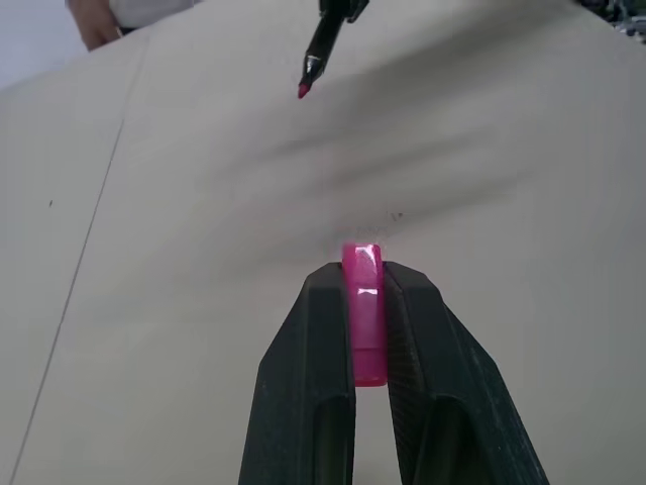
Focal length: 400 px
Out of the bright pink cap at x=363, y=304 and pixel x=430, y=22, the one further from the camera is pixel x=430, y=22.
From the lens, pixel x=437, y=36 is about 0.31 meters away.
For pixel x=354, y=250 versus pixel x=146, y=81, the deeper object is pixel x=146, y=81.
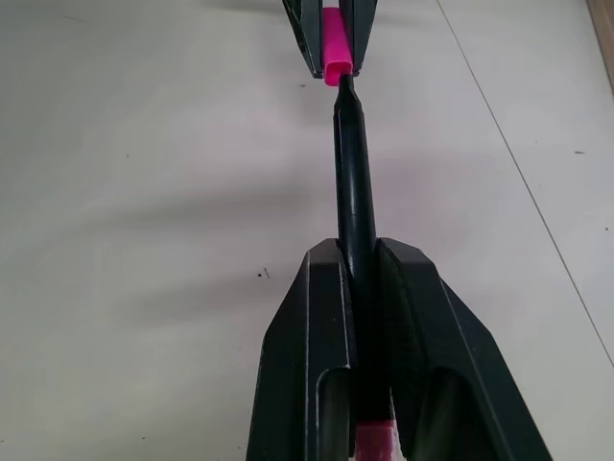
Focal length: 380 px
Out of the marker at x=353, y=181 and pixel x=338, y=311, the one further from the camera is the marker at x=353, y=181.
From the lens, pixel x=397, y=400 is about 0.07 meters away.
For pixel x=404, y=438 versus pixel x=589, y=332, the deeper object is pixel x=589, y=332.
